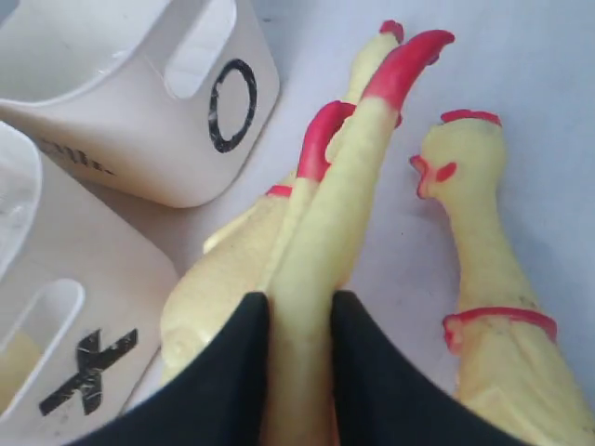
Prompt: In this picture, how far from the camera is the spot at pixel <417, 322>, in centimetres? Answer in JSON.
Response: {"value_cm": 27.2}

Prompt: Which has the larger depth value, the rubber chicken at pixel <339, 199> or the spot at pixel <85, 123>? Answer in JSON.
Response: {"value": "spot at pixel <85, 123>"}

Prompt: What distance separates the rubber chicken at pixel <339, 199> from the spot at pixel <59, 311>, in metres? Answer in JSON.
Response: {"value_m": 0.192}

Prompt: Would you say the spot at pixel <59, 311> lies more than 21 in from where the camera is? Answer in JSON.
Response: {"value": false}

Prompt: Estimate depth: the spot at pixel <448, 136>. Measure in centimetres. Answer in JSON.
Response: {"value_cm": 28.8}

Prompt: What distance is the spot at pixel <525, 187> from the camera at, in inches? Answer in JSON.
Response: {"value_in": 11.5}

